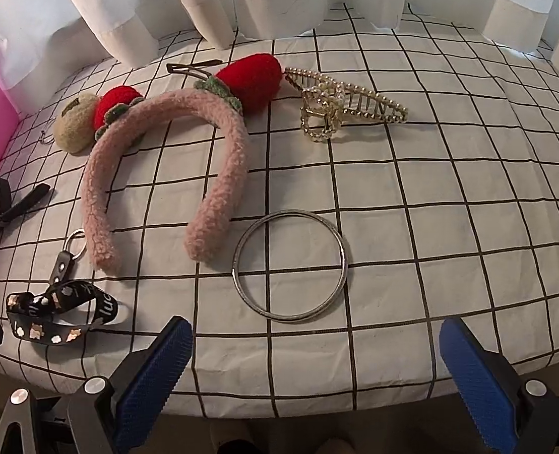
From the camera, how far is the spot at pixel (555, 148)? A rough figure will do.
0.20 m
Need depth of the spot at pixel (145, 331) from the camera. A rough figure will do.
0.18 m
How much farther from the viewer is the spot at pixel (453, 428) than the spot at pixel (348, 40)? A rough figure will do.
0.35 m
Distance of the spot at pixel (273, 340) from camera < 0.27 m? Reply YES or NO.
YES
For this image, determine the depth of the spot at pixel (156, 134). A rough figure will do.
0.26 m
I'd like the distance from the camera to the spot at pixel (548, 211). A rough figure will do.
0.17 m
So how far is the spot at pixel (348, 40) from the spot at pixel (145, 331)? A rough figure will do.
0.34 m
